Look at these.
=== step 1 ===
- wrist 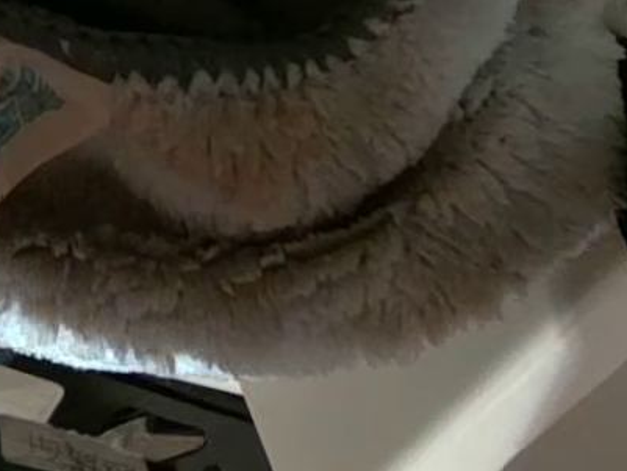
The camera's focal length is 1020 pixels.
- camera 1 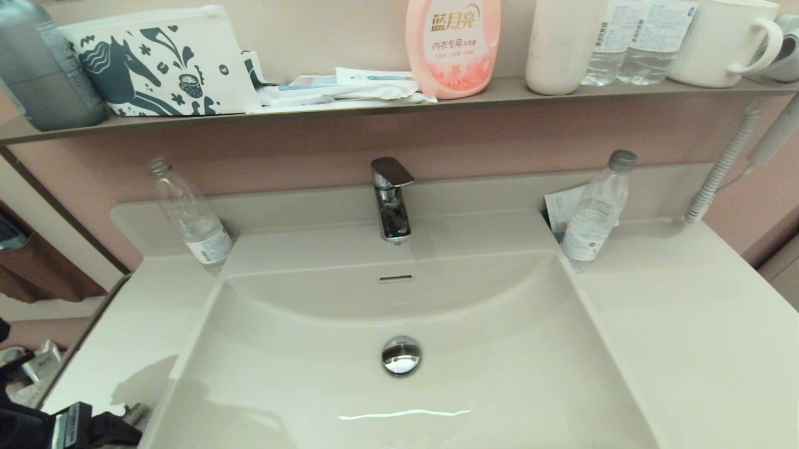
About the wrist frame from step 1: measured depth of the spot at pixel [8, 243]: 11.2cm
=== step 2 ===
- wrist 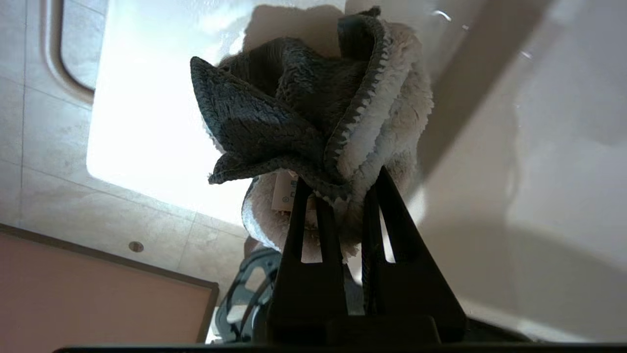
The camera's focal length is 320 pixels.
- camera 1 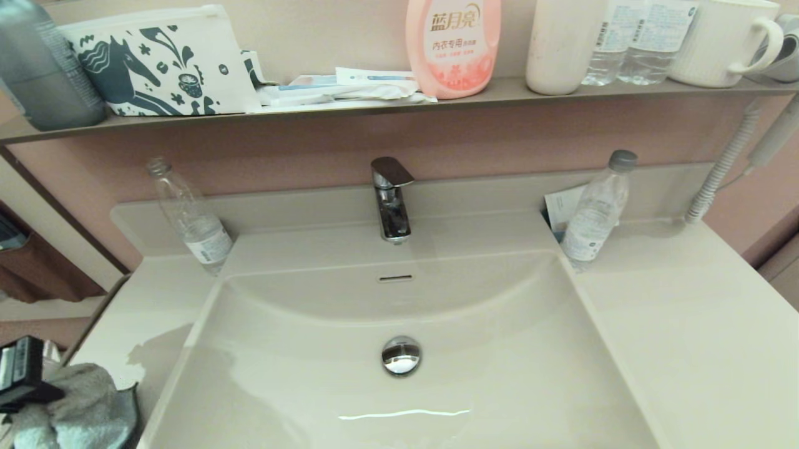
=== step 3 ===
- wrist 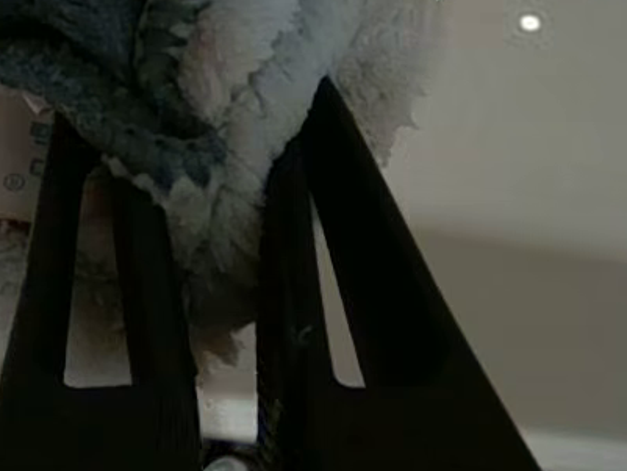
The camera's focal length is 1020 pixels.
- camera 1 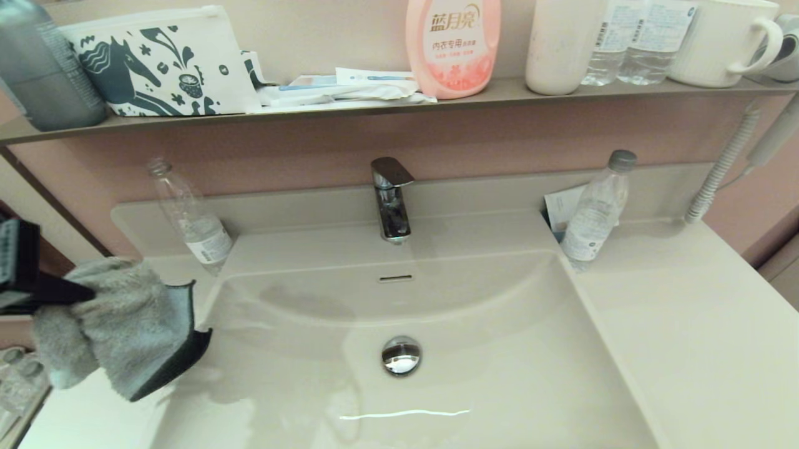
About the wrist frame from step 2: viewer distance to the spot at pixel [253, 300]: 44.6cm
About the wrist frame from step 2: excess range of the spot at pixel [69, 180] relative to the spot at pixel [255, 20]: 99.5cm
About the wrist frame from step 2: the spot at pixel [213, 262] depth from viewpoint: 144.0cm
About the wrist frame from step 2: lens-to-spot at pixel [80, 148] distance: 116.5cm
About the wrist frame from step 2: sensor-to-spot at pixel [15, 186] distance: 122.0cm
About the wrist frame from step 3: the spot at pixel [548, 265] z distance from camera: 49.4cm
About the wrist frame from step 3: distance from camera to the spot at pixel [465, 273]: 47.2cm
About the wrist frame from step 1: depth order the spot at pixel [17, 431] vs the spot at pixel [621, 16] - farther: The spot at pixel [17, 431]
